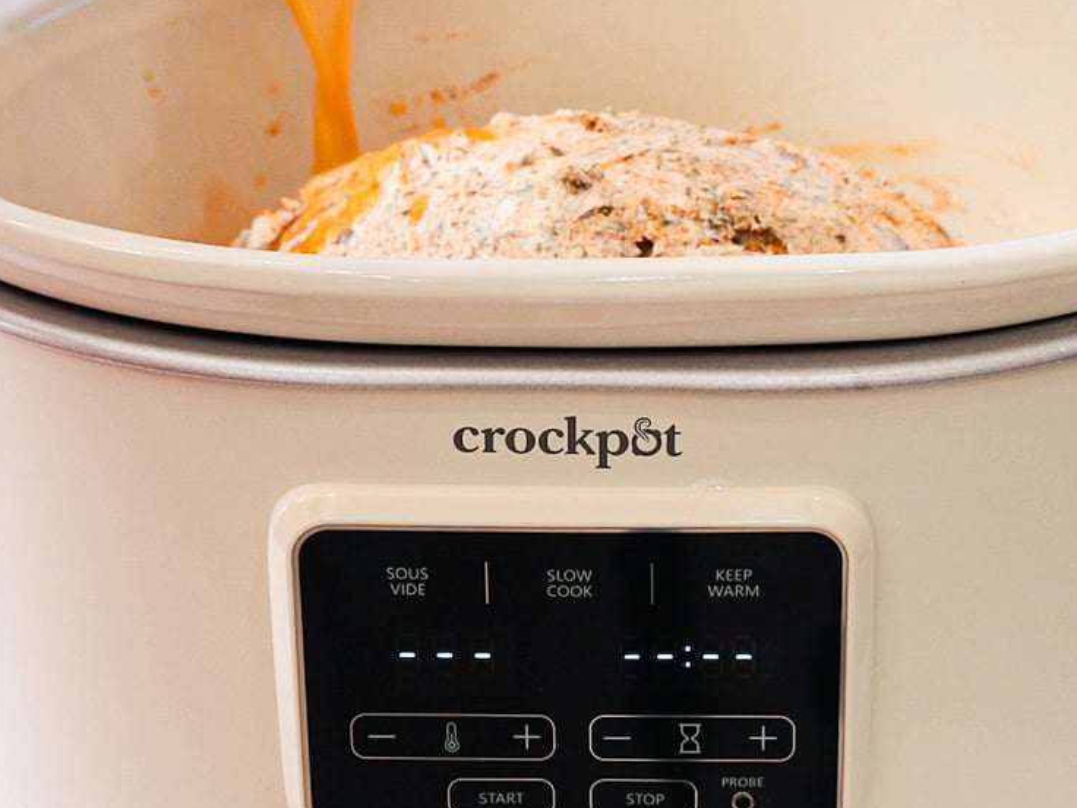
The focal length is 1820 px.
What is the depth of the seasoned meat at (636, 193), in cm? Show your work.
Opposite edges: (240, 233), (947, 233)
Actual size ≈ 26.9 cm
Apparent size = 947 − 240 = 707 px
Distance from the camera = focal length × actual size / apparent size = 1820 × 26.9 / 707 = 69.2 cm
